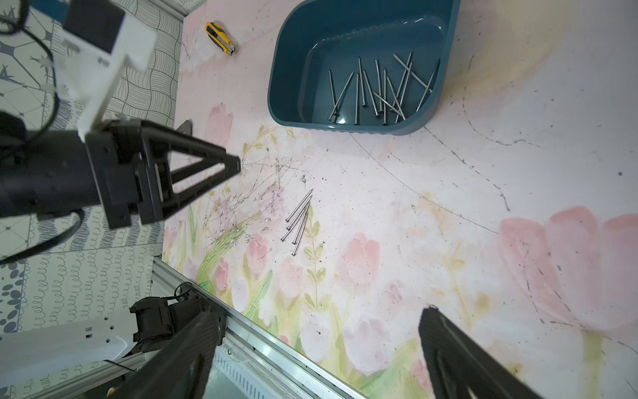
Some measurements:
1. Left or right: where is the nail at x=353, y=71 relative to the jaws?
For the nail at x=353, y=71, it's right.
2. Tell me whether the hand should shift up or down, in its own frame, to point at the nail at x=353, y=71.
Move the gripper up.
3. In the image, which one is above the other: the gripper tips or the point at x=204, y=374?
In the image, the gripper tips are above the point at x=204, y=374.
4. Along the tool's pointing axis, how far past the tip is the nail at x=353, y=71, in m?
About 0.315 m along the axis.
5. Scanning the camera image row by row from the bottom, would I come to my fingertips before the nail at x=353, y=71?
Yes.
